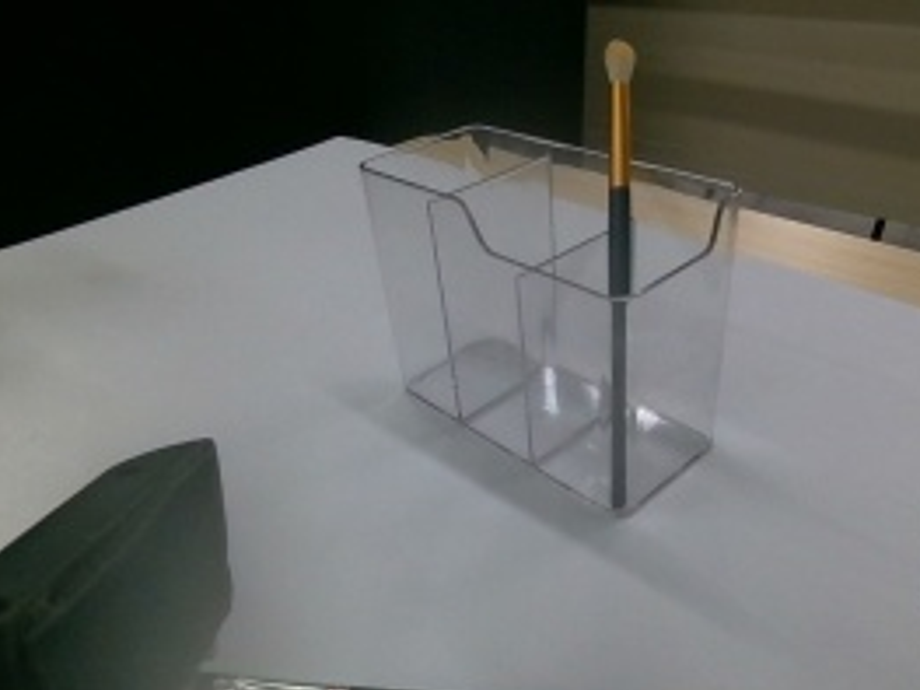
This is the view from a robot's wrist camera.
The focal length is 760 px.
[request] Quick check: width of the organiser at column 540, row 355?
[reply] The physical width of the organiser at column 540, row 355 comes out to 12.8 centimetres.
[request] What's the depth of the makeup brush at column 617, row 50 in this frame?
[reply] The image puts the makeup brush at column 617, row 50 at a depth of 25.0 centimetres.
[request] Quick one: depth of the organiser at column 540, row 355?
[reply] The camera's distance to the organiser at column 540, row 355 comes out to 24.7 centimetres.
